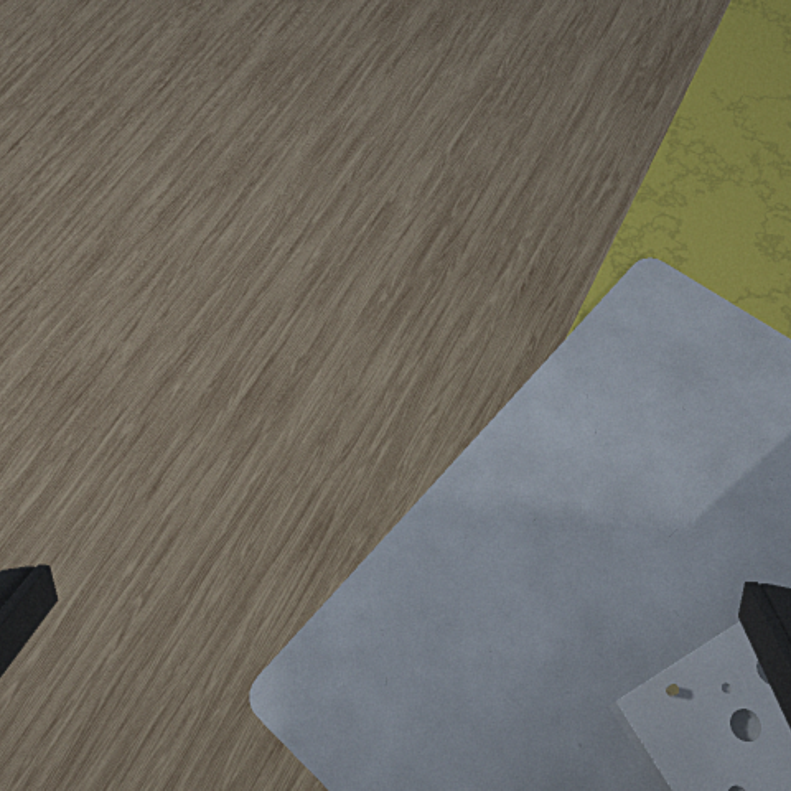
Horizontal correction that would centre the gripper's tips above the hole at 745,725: 15.3cm
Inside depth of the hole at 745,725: 0.9cm
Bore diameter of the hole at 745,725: 1.6cm
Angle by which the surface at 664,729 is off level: 0°
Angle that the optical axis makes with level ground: 62°
